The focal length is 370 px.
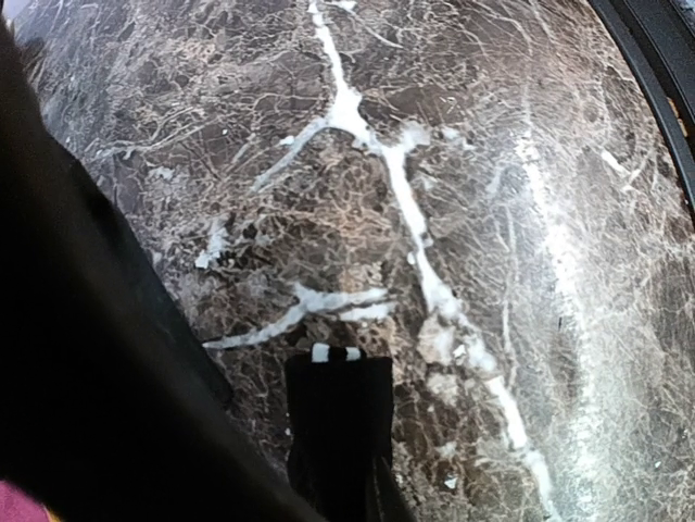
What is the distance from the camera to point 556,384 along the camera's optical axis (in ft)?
0.309

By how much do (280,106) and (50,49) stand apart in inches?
10.94

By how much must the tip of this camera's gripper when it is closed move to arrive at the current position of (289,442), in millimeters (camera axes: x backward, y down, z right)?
(-23, 7, -19)

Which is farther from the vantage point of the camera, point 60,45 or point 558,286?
point 60,45

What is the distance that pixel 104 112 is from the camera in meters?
0.171

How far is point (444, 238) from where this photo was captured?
110mm

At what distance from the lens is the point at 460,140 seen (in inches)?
4.43

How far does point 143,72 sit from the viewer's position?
0.543 ft

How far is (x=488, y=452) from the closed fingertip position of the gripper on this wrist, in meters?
0.044

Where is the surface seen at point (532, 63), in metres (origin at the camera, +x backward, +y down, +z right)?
(-0.108, -0.071, 0.070)

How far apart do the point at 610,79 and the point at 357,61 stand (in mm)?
96

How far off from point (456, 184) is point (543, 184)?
0.093 feet

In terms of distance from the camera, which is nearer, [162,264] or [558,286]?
[558,286]

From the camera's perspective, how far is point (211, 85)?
147 millimetres

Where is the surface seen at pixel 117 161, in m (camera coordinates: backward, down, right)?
(-0.159, -0.050, -0.110)

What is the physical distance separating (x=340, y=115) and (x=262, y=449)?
0.398ft

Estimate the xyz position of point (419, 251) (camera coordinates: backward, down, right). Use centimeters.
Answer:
(-11.2, -0.3, 2.5)

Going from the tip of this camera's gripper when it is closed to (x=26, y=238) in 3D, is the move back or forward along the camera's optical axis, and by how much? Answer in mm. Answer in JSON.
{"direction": "back", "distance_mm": 53}

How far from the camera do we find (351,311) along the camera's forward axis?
0.116 meters

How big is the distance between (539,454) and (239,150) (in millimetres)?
149

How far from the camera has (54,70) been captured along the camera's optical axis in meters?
0.208

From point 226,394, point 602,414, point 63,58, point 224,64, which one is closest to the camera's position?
point 602,414

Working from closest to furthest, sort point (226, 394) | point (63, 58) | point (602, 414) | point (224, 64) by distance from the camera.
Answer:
1. point (602, 414)
2. point (226, 394)
3. point (224, 64)
4. point (63, 58)

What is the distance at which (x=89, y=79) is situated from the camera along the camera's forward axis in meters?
0.184

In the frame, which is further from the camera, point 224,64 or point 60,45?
point 60,45

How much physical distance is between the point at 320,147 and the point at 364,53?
4.2 cm

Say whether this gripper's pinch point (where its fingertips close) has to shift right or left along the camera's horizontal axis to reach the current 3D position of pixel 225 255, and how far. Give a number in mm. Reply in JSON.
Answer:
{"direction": "left", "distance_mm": 44}
